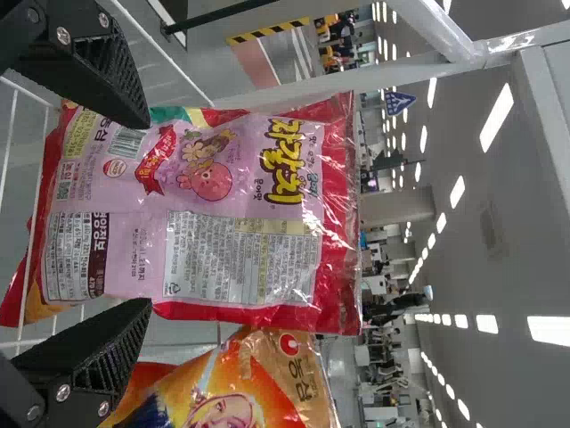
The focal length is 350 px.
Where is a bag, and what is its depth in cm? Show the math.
Location: (218, 214)
Endpoints: (37, 214), (356, 214)
Span in pixels = 356 - 37 = 319 px
True span: about 21.6 cm
Distance = focal length * true span / span in pixels = 350 * 21.6 / 319 = 23.7 cm
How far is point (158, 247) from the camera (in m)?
0.222
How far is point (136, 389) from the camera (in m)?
0.207
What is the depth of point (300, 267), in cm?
23.0
